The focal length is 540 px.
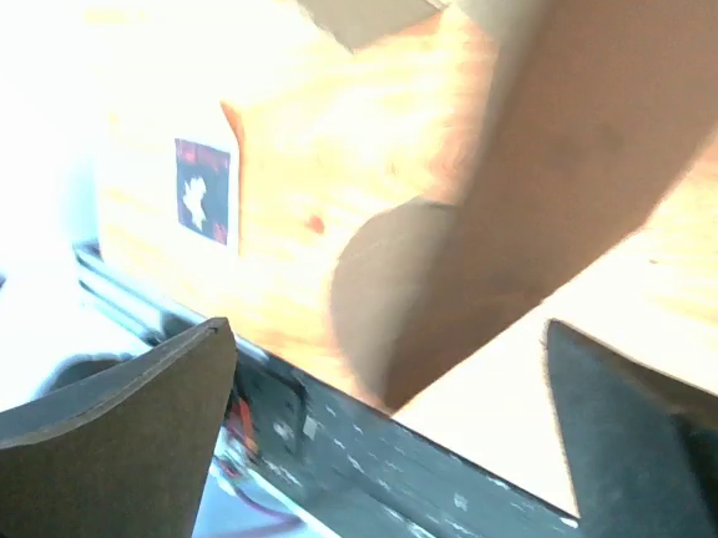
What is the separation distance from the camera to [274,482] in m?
0.46

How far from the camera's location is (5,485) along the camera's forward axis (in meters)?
0.06

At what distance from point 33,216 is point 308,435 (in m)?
0.42

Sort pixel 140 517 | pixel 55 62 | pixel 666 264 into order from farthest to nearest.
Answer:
pixel 55 62, pixel 666 264, pixel 140 517

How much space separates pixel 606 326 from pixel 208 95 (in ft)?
1.10

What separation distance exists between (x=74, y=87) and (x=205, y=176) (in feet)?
0.85

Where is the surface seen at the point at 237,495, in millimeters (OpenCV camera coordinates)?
(-111, 207, 495)

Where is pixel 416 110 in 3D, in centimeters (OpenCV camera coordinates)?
(3.3, -8.9, 29.8)

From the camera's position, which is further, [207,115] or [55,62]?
[55,62]

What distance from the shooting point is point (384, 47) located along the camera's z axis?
0.30m

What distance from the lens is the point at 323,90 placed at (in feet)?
1.12

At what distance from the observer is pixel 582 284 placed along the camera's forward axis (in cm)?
24.9

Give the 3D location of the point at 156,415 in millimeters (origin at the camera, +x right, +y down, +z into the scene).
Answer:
(-38, 28, 103)

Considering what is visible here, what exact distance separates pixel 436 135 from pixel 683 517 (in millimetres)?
242

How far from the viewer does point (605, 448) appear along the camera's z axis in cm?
10.4

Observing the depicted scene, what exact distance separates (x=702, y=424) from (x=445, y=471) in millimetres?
277

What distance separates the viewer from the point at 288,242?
39.3 cm

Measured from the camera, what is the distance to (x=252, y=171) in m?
0.41

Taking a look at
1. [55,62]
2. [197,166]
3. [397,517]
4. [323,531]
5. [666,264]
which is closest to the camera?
[666,264]

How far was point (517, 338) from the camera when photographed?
0.28 metres

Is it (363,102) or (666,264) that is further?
(363,102)

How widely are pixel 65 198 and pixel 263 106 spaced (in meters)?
0.37

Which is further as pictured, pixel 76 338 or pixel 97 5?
pixel 76 338
